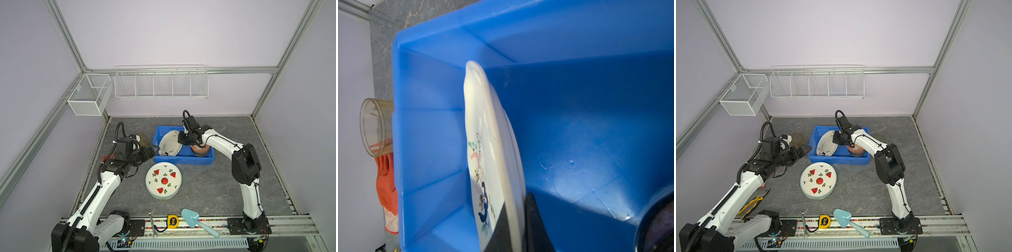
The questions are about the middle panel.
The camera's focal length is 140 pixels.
What is the depth value of the orange glove seen at (x=386, y=185)?
0.404 m.
Is the point at (x=428, y=58) farther from the camera than the point at (x=611, y=224), or is it the other way around?
The point at (x=428, y=58).
How far into the scene is the point at (x=383, y=204), counting from the camera?
0.440 m.
farther from camera: the point at (x=368, y=234) than the point at (x=404, y=185)? True or false?
True.
In this image, is the point at (x=442, y=240) over 0.4 m away from the camera? True or false?
False.
What distance is the point at (x=426, y=191) from the camera at?
0.200 m.
How far apart, point to point, are the orange glove seen at (x=386, y=185) and the point at (x=428, y=58)?
0.379 m.
